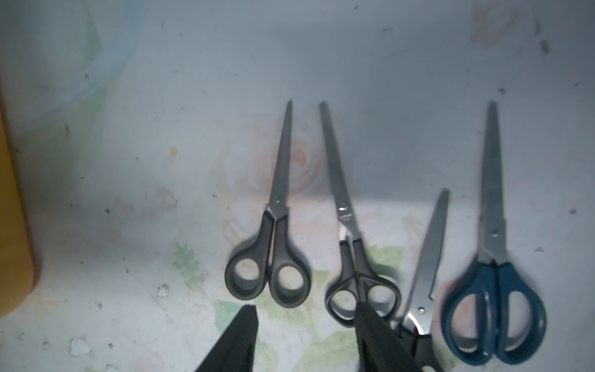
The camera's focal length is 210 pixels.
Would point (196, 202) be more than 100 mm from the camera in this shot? yes
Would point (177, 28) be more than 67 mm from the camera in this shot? yes
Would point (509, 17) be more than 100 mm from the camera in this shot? yes
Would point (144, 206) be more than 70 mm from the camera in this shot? yes
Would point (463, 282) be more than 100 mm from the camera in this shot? yes
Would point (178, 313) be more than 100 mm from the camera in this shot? yes
